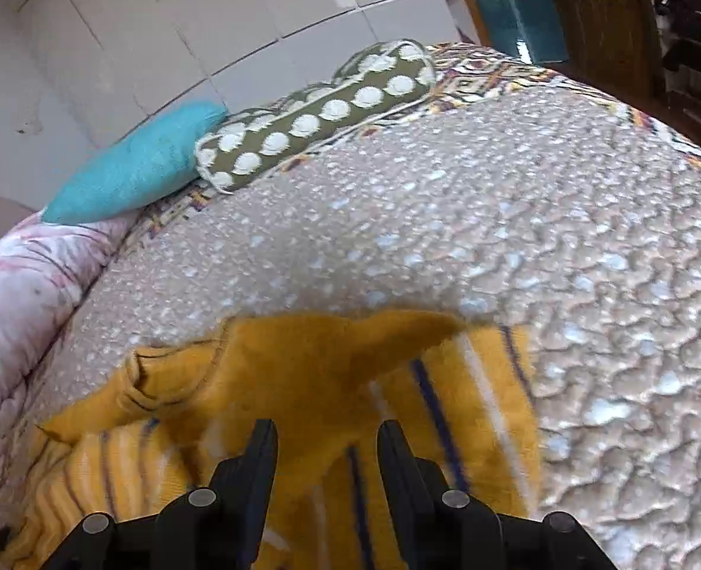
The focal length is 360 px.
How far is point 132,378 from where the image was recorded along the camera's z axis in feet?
0.891

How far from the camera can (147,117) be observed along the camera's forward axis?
5.541ft

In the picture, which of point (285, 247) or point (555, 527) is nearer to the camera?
point (555, 527)

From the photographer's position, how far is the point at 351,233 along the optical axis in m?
0.312

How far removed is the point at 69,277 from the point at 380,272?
623 millimetres

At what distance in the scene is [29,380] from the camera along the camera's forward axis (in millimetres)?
463

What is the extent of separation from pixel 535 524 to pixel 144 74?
2230 millimetres

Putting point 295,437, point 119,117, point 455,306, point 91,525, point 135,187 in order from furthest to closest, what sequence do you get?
1. point 119,117
2. point 135,187
3. point 455,306
4. point 295,437
5. point 91,525

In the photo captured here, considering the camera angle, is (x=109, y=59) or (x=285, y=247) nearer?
(x=285, y=247)

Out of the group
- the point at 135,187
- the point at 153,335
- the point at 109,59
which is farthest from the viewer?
the point at 109,59

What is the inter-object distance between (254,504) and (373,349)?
0.409 ft

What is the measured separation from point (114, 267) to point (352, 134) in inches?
19.21

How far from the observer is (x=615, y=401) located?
5.08 inches

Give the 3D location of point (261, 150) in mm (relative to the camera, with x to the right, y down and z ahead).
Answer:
(-133, -213, 527)

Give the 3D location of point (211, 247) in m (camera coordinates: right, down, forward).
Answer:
(-0.170, -0.050, 0.425)

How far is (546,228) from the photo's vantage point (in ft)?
0.741

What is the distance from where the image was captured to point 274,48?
5.151 feet

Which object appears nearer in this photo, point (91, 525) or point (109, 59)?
point (91, 525)

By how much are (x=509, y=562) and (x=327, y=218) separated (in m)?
0.321

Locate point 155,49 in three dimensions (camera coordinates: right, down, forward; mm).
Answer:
(-994, -1318, 1440)

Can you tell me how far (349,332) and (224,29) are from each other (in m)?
1.952

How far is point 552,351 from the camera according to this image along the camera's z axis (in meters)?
0.163

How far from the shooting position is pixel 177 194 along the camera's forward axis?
0.802 metres
